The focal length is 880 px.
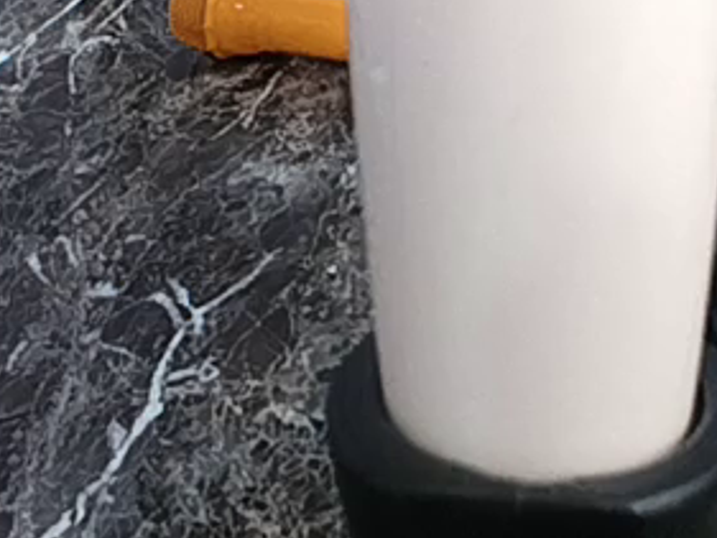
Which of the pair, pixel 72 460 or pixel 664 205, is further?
pixel 72 460

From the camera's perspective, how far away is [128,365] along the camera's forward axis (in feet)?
1.11

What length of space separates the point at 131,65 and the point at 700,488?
0.47 m

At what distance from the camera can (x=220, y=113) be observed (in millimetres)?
440

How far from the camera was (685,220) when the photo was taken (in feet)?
0.20

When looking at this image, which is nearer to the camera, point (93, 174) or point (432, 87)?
point (432, 87)

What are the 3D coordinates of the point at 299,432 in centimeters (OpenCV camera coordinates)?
(-2.1, 5.8, 31.0)

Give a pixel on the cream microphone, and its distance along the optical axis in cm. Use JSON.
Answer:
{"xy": [539, 82], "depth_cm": 5.4}

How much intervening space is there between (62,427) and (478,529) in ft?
0.95

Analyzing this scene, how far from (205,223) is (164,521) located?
0.469 ft

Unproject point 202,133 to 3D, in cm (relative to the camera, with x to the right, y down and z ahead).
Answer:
(-7.8, -6.8, 43.1)

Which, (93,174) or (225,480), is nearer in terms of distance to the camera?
(225,480)

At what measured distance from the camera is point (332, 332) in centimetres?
33.7

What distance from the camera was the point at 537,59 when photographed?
0.05 meters

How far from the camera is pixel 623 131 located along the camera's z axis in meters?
0.06

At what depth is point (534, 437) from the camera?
6.4 centimetres

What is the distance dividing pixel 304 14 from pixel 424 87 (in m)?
0.40

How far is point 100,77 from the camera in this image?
1.573ft
